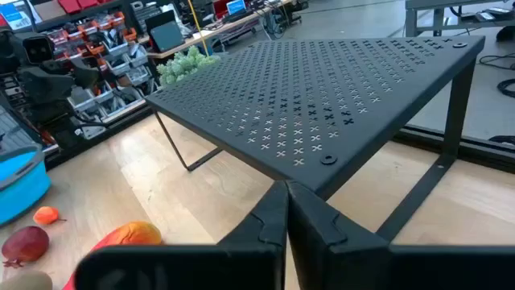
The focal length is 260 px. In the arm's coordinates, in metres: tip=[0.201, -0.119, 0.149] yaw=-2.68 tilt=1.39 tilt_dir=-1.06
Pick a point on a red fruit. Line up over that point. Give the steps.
Red fruit: at (26, 246)
Where the gripper would land: below the image
Offset right in the image ≈ -0.376 m
Offset up in the image ≈ 0.143 m
Image right, in the arm's axes = (cos(yaw), sin(yaw)) = (cos(-2.68), sin(-2.68)) = (-0.895, -0.445)
Image up, in the arm's axes = (-sin(yaw), cos(yaw)) = (0.445, -0.895)
Move = offset right × image right + offset up × image up = -0.376 × (-0.895, -0.445) + 0.143 × (0.445, -0.895) = (0.400, 0.039) m
Goal = tip + move = (0.201, -0.119) + (0.400, 0.039) = (0.601, -0.080) m
Length of the move = √(0.400² + 0.039²) = 0.402 m
Lined up before the move (within 0.02 m)? 0.402 ≥ 0.02, so no
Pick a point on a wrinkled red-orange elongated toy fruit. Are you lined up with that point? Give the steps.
Wrinkled red-orange elongated toy fruit: at (138, 233)
Where the gripper would land: below the image
Offset right in the image ≈ -0.180 m
Offset up in the image ≈ 0.109 m
Image right, in the arm's axes = (cos(yaw), sin(yaw)) = (cos(-2.68), sin(-2.68)) = (-0.895, -0.445)
Image up, in the arm's axes = (-sin(yaw), cos(yaw)) = (0.445, -0.895)
Move = offset right × image right + offset up × image up = -0.180 × (-0.895, -0.445) + 0.109 × (0.445, -0.895) = (0.210, -0.017) m
Goal = tip + move = (0.201, -0.119) + (0.210, -0.017) = (0.411, -0.136) m
Length of the move = √(0.210² + (-0.017)²) = 0.211 m
Lined up (within 0.02 m)? 0.211 ≥ 0.02, so no
